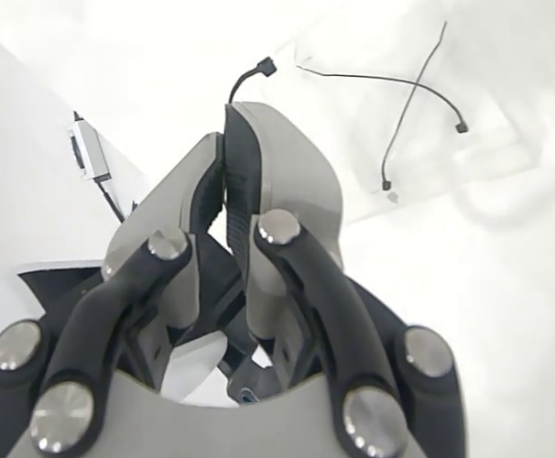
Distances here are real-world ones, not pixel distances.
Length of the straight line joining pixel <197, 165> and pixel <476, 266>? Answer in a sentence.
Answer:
The segment joining pixel <197, 165> and pixel <476, 266> has a length of 0.169 metres.
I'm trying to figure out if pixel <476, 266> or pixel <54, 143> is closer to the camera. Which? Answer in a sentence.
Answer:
Comparing how far pixel <476, 266> and pixel <54, 143> are from the camera, the nearer is pixel <476, 266>.
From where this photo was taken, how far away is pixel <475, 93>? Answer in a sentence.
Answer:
The z-distance from the camera to pixel <475, 93> is 0.190 metres.
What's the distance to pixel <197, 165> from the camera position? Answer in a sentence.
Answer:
Pixel <197, 165> appears at a camera distance of 0.108 metres.
